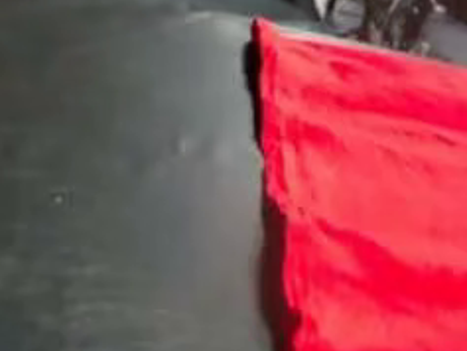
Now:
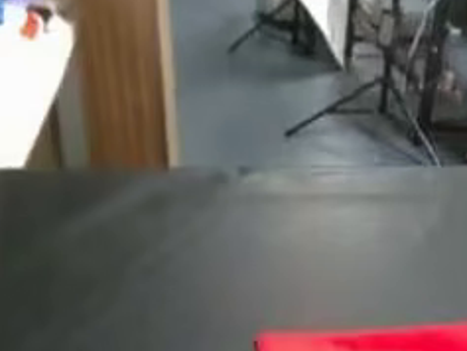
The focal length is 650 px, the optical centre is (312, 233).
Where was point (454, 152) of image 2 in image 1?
hidden
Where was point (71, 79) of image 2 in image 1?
out of view
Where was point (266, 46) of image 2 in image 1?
out of view
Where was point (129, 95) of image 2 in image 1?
out of view
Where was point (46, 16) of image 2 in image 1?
out of view
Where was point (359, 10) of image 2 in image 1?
out of view
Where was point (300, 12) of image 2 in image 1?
out of view
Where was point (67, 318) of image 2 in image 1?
out of view
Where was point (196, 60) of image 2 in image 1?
out of view
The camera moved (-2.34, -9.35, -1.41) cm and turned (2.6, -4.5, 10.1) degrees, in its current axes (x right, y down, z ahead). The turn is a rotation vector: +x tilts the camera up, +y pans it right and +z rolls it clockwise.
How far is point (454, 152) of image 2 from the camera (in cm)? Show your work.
Same point in image 1: hidden, so can't triangulate
Depth ≈ 243.3 cm
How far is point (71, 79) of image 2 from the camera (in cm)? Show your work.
Same point in image 1: out of view, so can't triangulate
Depth ≈ 104.7 cm
